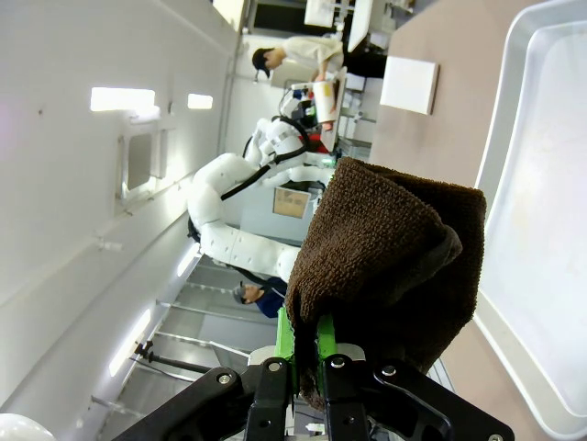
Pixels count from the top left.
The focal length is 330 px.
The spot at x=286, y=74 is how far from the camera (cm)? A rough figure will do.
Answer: Around 520 centimetres
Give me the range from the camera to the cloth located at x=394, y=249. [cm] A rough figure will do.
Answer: Around 11 centimetres
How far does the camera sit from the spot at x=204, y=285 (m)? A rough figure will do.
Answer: Around 4.75 metres
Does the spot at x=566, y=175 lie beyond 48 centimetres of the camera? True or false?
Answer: False
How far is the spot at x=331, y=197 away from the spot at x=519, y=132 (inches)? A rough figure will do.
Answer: Around 13 inches
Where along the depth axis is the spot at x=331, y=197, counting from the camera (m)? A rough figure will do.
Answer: Around 0.12 metres
